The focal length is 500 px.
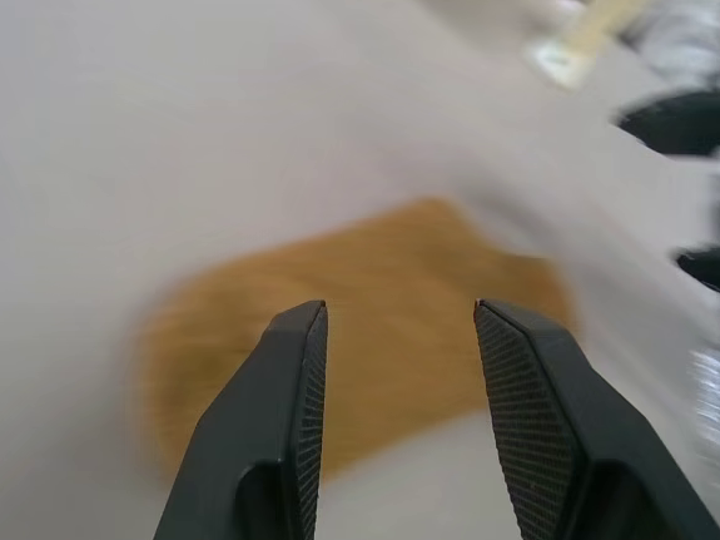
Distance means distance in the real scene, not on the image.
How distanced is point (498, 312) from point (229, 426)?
0.167ft

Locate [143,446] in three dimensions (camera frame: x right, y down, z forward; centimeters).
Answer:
(-5.1, 4.2, 11.5)

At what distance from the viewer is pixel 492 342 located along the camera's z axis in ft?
0.298

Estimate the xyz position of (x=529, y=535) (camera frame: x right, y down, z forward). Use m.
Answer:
(0.024, 0.038, 0.070)

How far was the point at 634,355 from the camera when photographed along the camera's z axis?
0.233 metres

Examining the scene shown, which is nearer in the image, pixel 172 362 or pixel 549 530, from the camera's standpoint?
pixel 549 530

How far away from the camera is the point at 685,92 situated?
22.1 centimetres

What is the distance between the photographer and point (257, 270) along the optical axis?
6.08 inches

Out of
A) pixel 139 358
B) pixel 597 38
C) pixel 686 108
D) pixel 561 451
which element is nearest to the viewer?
pixel 561 451

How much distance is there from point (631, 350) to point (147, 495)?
0.217m

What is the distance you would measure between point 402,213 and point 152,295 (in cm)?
10.1

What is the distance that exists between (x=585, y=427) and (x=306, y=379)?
37 millimetres

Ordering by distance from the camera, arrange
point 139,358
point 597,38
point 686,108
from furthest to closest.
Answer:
point 597,38, point 686,108, point 139,358

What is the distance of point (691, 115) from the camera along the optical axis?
218mm

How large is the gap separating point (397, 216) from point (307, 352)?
12.8cm

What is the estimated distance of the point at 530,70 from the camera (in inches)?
13.90

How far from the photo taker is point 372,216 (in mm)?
196

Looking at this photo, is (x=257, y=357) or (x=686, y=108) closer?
(x=257, y=357)

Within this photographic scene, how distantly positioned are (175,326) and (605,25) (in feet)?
1.429

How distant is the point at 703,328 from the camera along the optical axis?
0.913ft

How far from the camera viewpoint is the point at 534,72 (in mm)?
356

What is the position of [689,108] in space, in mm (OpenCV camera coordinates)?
(144, -71, 217)

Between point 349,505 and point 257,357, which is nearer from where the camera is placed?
point 257,357
